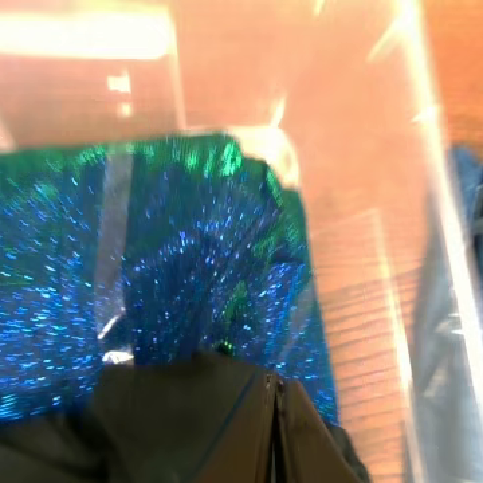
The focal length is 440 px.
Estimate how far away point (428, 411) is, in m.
0.269
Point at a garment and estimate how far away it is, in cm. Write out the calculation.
Location: (44, 260)
Edges: (90, 147), (91, 390)
Span in the image = √((91 − 90)² + (390 − 147)²) = 243 px
Real span ≈ 11.7 cm
Depth = focal length × real span ÷ span in the image = 440 × 11.7 ÷ 243 = 21.2 cm
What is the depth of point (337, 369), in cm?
27.2
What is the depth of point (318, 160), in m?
0.296
